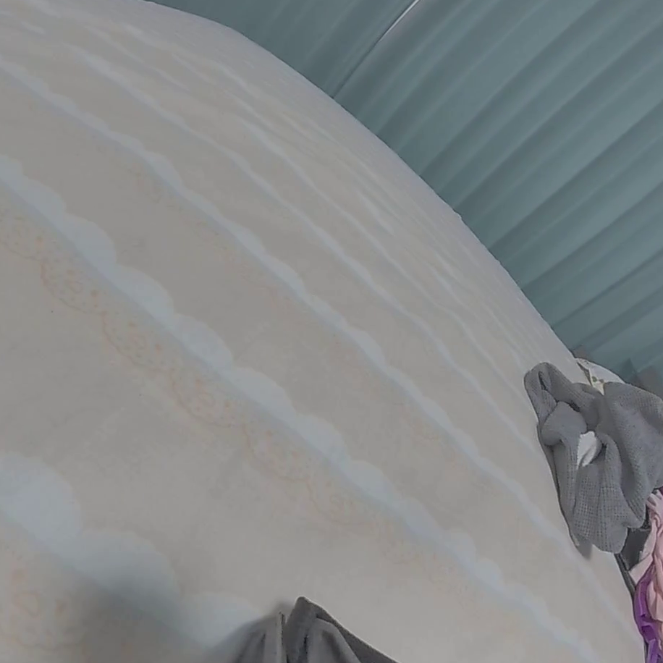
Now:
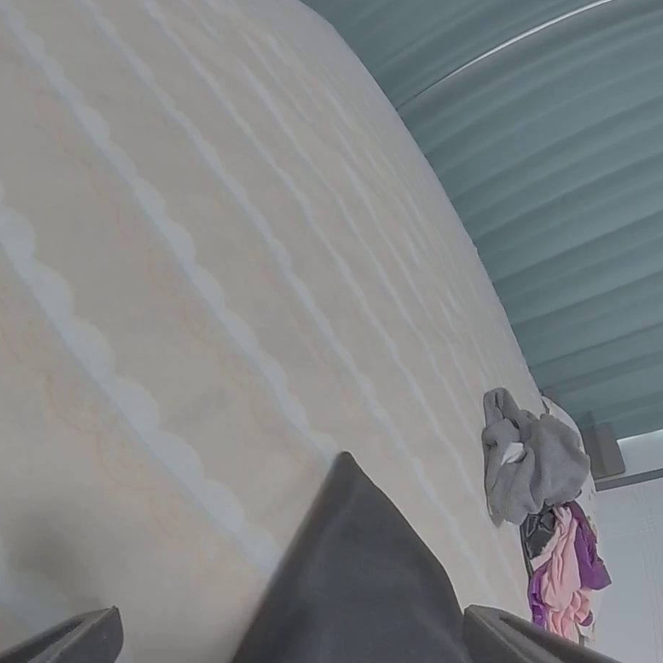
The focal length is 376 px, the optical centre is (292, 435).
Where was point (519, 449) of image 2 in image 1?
[592, 441]
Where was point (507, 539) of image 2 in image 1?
[603, 569]
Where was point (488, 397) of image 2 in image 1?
[530, 379]
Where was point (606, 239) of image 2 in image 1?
[593, 168]
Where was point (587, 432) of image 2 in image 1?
[631, 383]
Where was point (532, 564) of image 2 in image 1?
[632, 577]
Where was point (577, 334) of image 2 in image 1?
[593, 279]
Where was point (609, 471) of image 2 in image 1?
out of view
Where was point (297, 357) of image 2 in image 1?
[109, 431]
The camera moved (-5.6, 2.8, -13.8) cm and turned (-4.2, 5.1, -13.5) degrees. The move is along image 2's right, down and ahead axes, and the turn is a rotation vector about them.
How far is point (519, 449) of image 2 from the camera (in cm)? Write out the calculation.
In image 1: (592, 441)
Lens distortion: too large to triangulate
Depth ~ 46.2 cm
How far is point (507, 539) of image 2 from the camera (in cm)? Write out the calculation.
In image 1: (603, 569)
Lens distortion: too large to triangulate
Depth ~ 47.5 cm
